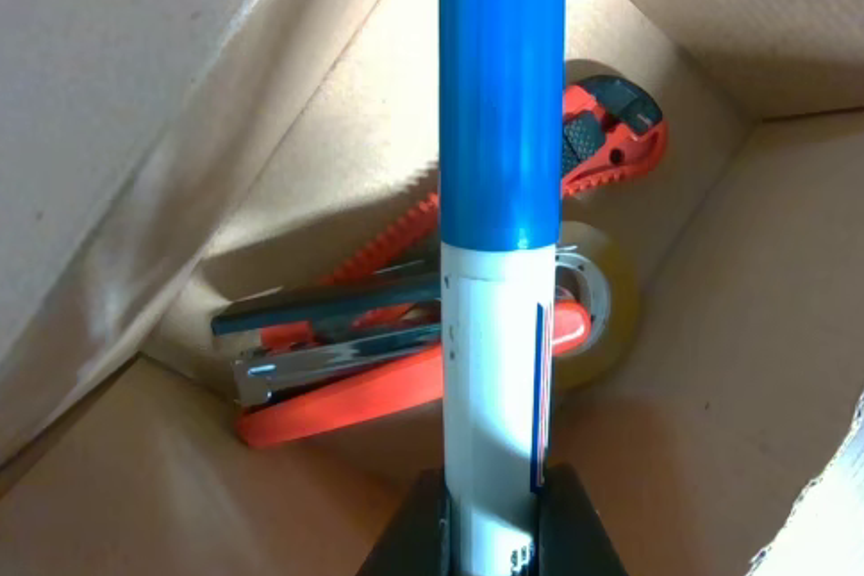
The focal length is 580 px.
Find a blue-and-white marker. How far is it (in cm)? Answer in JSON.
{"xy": [502, 6], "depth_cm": 6.3}
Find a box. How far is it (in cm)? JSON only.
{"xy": [830, 232], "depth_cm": 15.1}
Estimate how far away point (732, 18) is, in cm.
16.6
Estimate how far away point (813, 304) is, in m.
0.144
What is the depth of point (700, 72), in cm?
20.0
